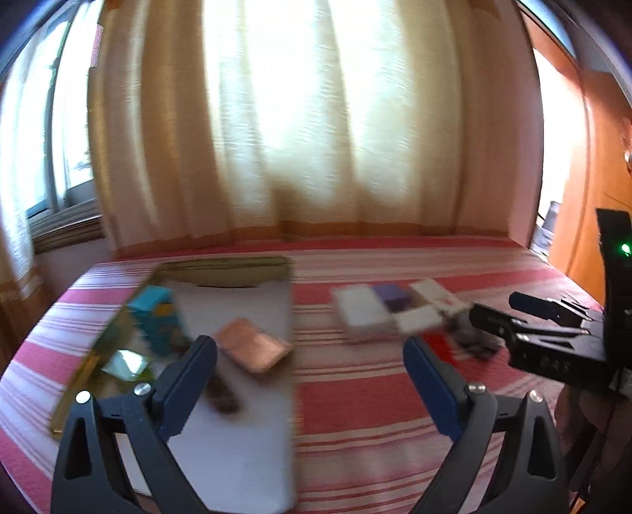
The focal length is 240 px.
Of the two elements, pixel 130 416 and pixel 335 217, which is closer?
pixel 130 416

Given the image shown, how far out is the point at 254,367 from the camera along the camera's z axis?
18.9 cm

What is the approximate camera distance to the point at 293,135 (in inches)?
15.62

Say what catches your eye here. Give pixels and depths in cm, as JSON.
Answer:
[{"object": "red-and-white striped bed cover", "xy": [355, 395], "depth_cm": 18.5}, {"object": "gold-rimmed shallow tray", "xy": [221, 269], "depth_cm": 31.9}, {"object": "teal toy block", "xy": [156, 312], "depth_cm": 18.7}]

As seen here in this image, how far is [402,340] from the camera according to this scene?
22.9cm

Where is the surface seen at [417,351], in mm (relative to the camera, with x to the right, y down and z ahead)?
(48, 36, 95)

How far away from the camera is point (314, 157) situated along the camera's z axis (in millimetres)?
407

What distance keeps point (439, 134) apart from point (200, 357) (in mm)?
564

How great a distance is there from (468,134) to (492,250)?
0.28 m

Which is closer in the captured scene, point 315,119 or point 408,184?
point 315,119

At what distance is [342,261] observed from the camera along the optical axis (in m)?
0.41

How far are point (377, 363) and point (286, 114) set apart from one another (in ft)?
1.39

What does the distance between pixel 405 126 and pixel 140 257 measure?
2.007 feet

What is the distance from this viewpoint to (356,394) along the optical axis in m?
0.19

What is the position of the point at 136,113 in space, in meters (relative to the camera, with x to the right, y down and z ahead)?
(-0.317, -0.290, 0.287)

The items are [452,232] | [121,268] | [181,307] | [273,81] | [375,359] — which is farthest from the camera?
[452,232]

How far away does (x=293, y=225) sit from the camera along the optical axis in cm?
48.8

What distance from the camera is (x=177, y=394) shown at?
0.07 m
